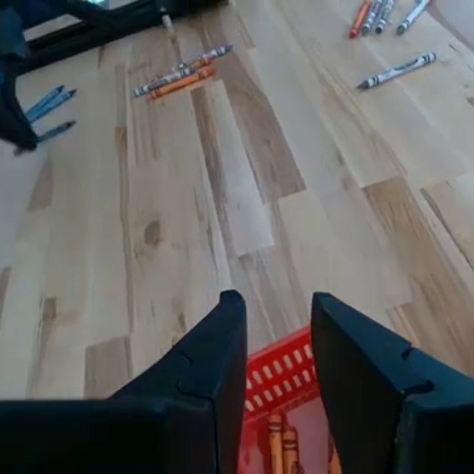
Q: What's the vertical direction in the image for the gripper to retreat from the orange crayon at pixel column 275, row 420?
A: Up
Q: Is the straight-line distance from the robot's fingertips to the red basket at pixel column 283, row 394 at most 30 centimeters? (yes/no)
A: Yes
